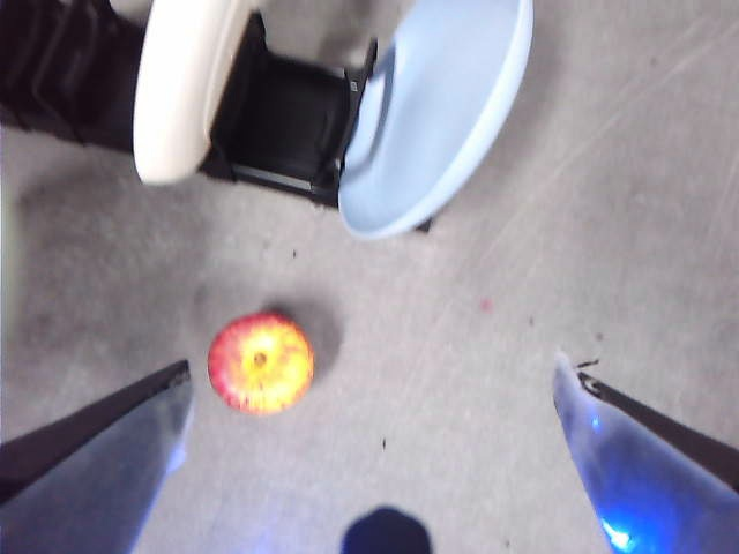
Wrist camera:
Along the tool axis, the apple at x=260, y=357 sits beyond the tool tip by 190 mm.
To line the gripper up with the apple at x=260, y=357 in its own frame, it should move 79 mm to the left and 105 mm down.
